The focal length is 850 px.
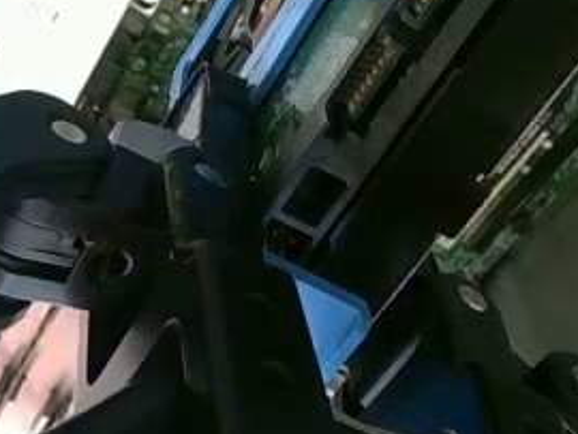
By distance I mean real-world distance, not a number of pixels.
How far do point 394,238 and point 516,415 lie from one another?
3.6cm

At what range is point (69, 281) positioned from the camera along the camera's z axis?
111 millimetres

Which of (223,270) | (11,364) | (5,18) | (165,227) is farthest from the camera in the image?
(11,364)

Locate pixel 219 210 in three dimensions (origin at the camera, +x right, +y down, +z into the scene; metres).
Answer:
(-0.009, -0.001, 0.115)

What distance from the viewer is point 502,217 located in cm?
49.1

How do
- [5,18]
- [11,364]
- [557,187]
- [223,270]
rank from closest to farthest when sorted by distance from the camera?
[223,270] < [5,18] < [557,187] < [11,364]

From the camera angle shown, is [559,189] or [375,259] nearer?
[375,259]

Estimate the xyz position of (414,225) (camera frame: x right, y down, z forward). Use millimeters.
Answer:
(18, 1, 127)

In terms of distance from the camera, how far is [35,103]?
11.4 centimetres

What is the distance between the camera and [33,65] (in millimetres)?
306

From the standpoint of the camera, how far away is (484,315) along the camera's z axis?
0.127 m

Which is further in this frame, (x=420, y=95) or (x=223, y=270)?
(x=420, y=95)

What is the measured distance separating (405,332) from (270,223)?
2.6 cm

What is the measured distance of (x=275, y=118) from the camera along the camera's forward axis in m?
0.141

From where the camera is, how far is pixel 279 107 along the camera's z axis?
14.1 centimetres

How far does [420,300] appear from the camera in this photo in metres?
0.127

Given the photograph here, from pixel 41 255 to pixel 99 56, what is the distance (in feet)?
0.686

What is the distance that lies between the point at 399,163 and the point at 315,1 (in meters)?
0.037

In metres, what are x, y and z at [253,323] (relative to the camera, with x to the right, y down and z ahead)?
(-0.004, 0.011, 0.090)

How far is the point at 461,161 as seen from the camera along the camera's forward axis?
0.122 metres

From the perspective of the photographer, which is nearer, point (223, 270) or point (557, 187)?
point (223, 270)

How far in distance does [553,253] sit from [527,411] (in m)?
0.379

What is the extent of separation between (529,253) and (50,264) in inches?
16.14
